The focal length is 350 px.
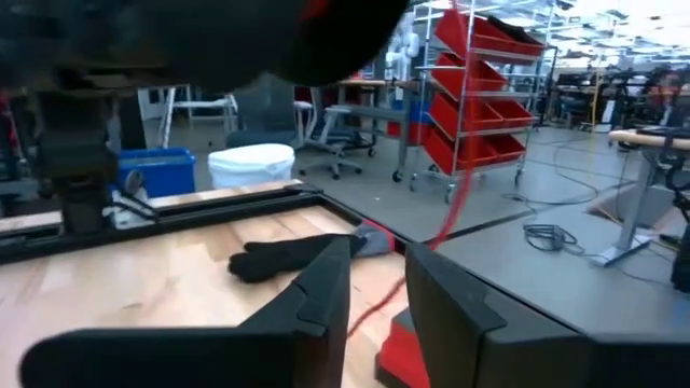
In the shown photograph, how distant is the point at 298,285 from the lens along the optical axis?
74 mm

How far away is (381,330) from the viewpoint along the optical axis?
341 mm

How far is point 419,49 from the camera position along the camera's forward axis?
3125 millimetres

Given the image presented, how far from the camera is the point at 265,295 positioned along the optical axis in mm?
389

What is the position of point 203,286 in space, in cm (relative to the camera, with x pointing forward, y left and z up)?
(40.1, 16.5, -10.4)

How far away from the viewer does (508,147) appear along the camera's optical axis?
3.463 metres

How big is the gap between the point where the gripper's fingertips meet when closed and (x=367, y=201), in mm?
2857

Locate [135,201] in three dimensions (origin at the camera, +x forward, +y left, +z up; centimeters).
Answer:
(53.4, 32.6, -0.8)

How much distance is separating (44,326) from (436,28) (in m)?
3.230

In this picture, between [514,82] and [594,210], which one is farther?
[514,82]

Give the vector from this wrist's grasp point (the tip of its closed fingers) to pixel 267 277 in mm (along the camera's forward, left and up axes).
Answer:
(306, 104, -79)

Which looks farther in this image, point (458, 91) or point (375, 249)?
point (458, 91)

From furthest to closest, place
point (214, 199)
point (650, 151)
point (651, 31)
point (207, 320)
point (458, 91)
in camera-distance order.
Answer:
point (651, 31) → point (458, 91) → point (650, 151) → point (214, 199) → point (207, 320)

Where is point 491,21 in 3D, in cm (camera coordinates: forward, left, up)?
(294.7, -122.9, 148.7)

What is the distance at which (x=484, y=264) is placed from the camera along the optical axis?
2.021 meters

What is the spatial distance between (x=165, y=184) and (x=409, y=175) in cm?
244.0

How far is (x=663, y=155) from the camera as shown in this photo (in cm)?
175.0

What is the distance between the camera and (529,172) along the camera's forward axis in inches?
157.51

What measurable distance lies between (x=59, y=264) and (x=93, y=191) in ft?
0.333

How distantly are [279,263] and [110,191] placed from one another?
0.933 ft

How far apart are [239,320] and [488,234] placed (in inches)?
91.92

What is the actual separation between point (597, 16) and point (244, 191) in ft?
19.307

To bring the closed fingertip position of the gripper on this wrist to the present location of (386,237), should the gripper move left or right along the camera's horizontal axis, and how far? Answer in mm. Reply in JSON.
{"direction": "right", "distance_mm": 46}

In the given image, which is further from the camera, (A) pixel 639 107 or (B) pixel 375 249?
(A) pixel 639 107

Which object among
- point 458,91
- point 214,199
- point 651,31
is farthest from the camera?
point 651,31

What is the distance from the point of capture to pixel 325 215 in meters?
0.626

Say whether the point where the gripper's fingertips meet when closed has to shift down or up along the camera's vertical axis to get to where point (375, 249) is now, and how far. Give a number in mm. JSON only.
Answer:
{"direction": "down", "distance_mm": 56}
